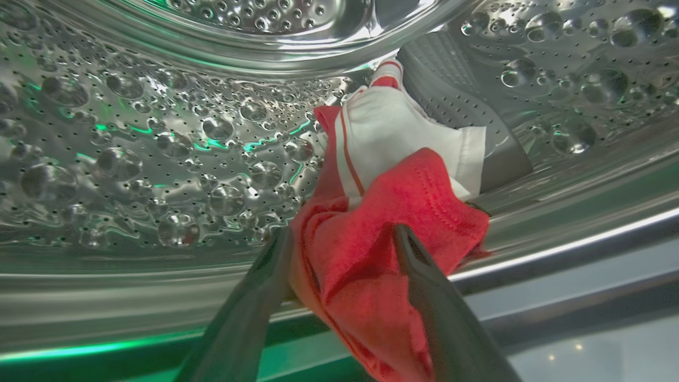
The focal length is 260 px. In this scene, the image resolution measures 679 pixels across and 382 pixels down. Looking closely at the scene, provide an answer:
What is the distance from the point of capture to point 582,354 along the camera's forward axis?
32.3 centimetres

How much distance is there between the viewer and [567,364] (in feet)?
1.06
